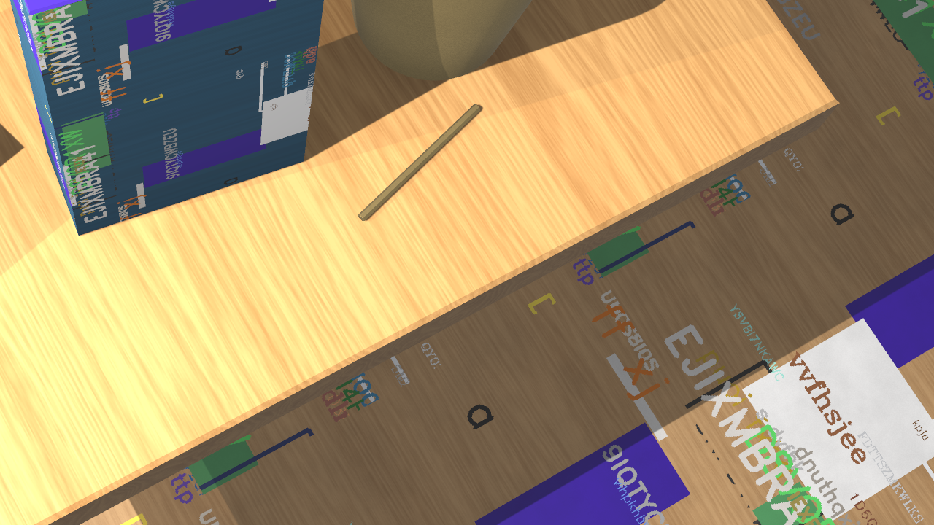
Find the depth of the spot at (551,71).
0.654 meters
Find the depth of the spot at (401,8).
0.578 meters
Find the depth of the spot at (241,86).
0.538 meters
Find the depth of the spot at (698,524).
1.235 meters
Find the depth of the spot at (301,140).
0.603 meters
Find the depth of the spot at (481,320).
1.267 meters
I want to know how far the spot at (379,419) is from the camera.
1.227 meters
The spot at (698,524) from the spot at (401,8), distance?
0.749 meters
